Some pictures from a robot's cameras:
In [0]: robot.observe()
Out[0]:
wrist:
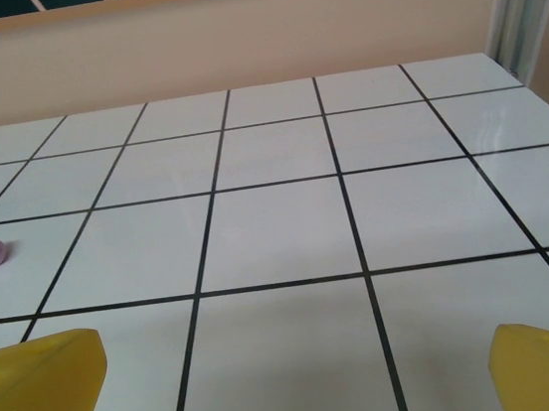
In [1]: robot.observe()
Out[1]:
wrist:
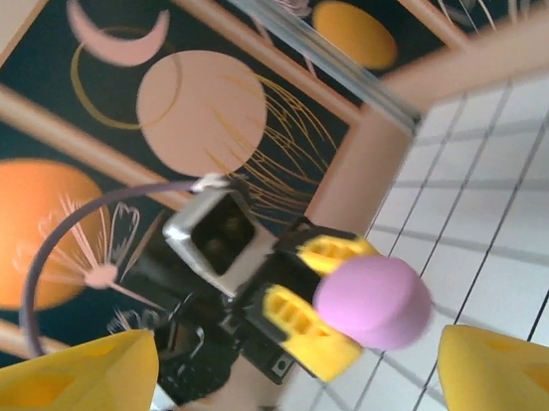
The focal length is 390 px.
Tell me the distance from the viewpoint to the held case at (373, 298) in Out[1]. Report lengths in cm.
17.1 centimeters

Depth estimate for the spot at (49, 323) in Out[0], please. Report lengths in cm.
23.5 centimeters

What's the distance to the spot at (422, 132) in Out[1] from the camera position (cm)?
81.3 centimeters

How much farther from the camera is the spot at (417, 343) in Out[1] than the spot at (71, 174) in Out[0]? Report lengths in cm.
17.6 centimeters

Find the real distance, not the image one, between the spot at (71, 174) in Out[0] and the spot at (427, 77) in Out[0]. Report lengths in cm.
36.8 centimeters

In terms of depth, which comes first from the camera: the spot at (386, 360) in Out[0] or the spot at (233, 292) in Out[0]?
The spot at (386, 360) in Out[0]

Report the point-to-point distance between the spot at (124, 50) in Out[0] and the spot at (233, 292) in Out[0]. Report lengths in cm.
34.5 centimeters

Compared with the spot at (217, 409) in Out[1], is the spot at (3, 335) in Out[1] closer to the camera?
Yes

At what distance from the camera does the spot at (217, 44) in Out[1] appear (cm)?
78.5 centimeters

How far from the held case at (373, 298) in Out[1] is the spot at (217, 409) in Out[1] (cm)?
75.7 centimeters

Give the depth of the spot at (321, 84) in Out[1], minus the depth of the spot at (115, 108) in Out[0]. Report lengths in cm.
38.7 centimeters

